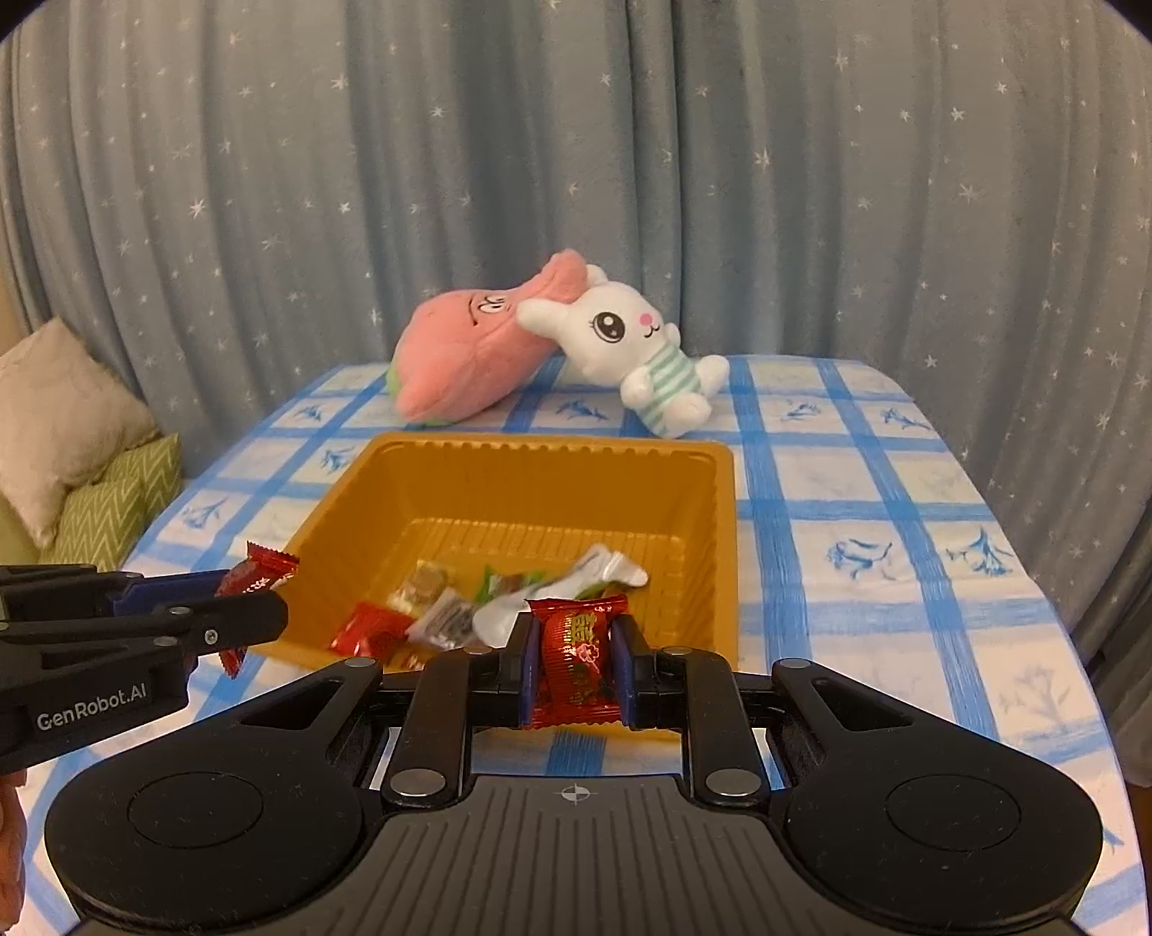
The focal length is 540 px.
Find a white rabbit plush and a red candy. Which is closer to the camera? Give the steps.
White rabbit plush: at (610, 333), depth ≈ 44.0 cm
Red candy: at (574, 693), depth ≈ 12.0 cm
Comparison: 12.0 < 44.0
Answer: red candy
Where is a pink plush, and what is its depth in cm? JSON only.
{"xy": [461, 356], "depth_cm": 48.5}
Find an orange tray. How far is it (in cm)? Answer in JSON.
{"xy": [469, 502], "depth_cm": 40.5}
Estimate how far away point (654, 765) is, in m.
0.248
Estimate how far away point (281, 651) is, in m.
0.247
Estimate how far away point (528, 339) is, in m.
0.496
